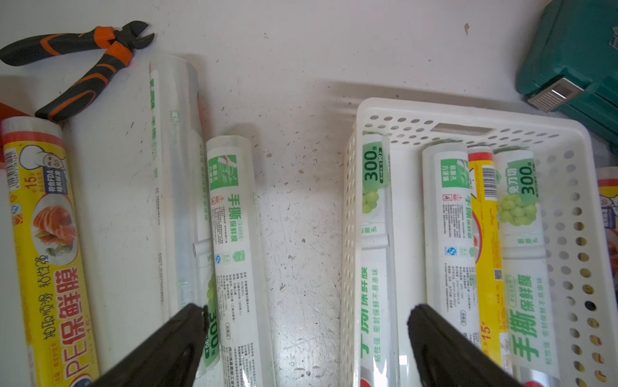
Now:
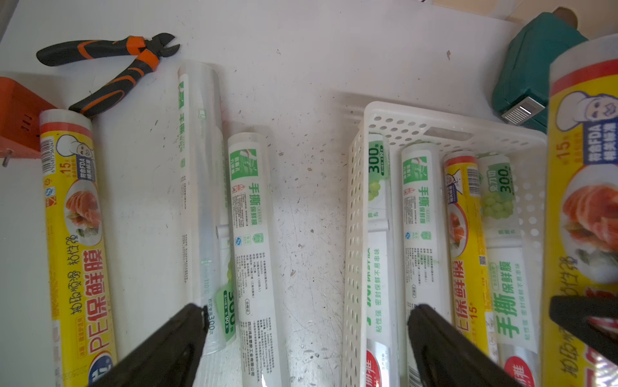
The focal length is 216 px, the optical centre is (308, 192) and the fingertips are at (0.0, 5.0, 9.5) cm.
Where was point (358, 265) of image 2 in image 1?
[352, 287]
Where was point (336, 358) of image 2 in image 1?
[329, 376]
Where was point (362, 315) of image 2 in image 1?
[355, 340]
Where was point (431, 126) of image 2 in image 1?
[439, 123]
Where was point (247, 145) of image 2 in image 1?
[226, 151]
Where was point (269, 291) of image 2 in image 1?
[252, 314]
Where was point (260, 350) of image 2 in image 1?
[242, 377]
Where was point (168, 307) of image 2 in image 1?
[150, 324]
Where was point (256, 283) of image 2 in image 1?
[236, 306]
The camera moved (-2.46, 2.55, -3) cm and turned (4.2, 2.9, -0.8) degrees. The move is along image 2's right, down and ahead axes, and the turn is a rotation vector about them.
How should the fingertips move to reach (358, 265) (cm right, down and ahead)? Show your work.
Same point in image 1: (352, 287)
Lens distortion: small
Without the rotation = (352, 287) rotated by (-4.2, -2.9, 0.8) degrees = (341, 306)
Shift in y = 306 - 265 = 41 px
Pixels from centre = 306 - 192 = 114 px
Depth = (focal length * move down - pixels from centre * move ahead) / shift = (216 * 2.55 - 114 * (-3)) / 41 = (550.8 - (-342)) / 41 = 892.8 / 41 = 21.8 cm
Right of the camera ~ 5.1 cm
Down from the camera ~ 6.9 cm
From the fingertips = (right, down, depth) - fingertips = (5.1, 6.9, 21.8) - (0.0, 5.0, 9.5) = (5.1, 1.9, 12.3) cm
Between the fingers? no
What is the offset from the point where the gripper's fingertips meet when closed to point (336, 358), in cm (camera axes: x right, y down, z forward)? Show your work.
Same point in image 1: (329, 376)
Lens distortion: small
Without the rotation = (329, 376) rotated by (-4.2, -2.9, 0.8) degrees = (316, 405)
Shift in y = 405 - 358 = 47 px
Pixels from centre = 405 - 192 = 213 px
Depth = (focal length * move down - pixels from centre * move ahead) / shift = (216 * 2.55 - 213 * (-3)) / 47 = (550.8 - (-639)) / 47 = 1189.8 / 47 = 25.3 cm
Right of the camera ~ 3.3 cm
Down from the camera ~ 18.2 cm
From the fingertips = (right, down, depth) - fingertips = (3.3, 18.2, 25.3) - (0.0, 5.0, 9.5) = (3.3, 13.2, 15.8) cm
Between the fingers? no
